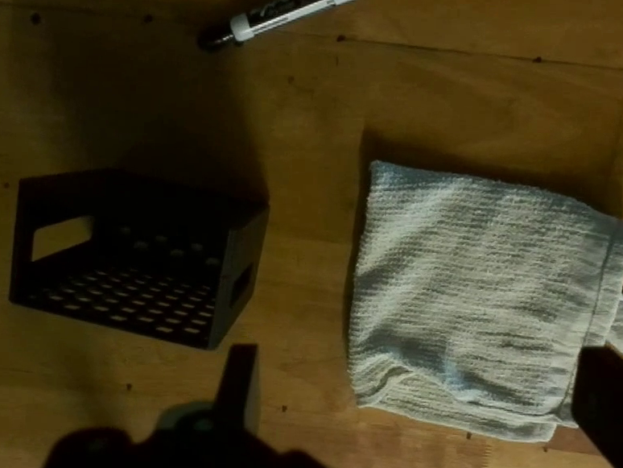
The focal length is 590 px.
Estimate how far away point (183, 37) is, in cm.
44.9
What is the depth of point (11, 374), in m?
0.533
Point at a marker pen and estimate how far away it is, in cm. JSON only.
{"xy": [249, 30], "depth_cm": 43.0}
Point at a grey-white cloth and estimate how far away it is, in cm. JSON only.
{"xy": [493, 263], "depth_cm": 45.2}
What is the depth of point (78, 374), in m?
0.527
